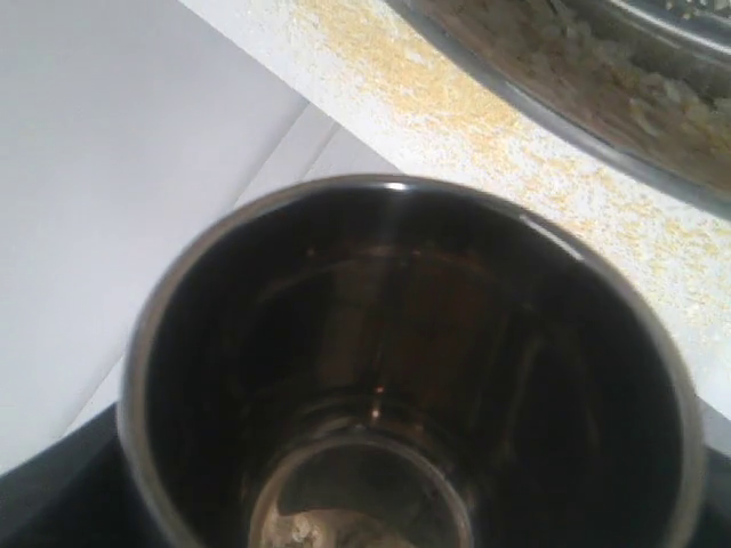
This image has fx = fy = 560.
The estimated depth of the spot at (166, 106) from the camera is 0.907 metres.
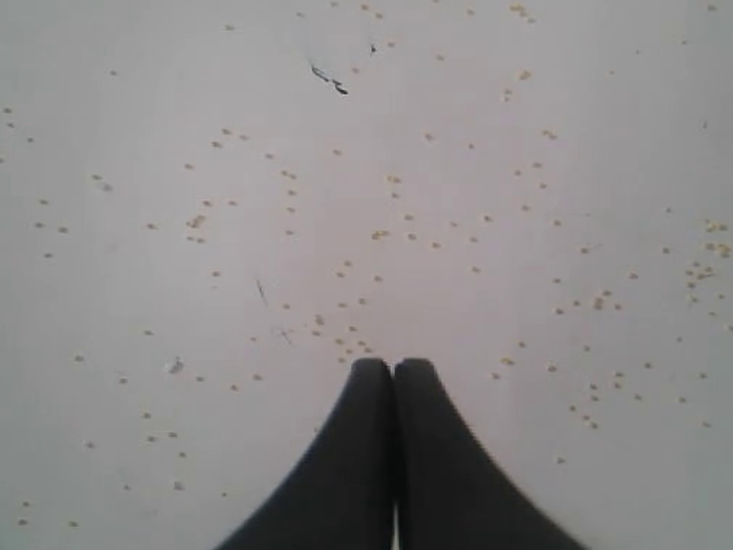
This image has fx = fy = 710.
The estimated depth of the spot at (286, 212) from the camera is 0.226 metres.
